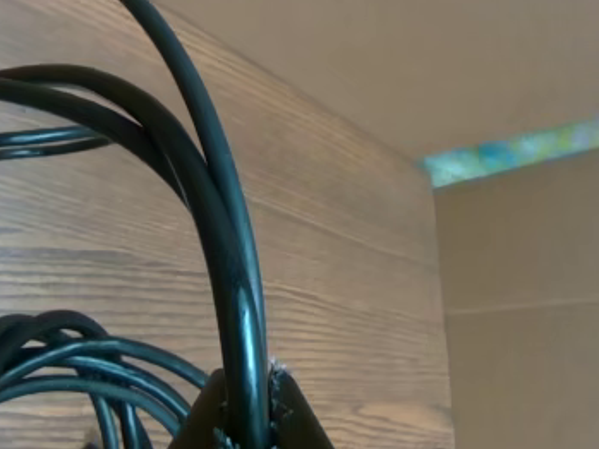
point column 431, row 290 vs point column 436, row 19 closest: point column 436, row 19
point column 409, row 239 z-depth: 34.0 inches
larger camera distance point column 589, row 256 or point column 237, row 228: point column 589, row 256
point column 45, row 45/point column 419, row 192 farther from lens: point column 419, row 192
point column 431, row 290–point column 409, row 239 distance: 3.7 inches
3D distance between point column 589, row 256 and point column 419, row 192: 10.2 inches
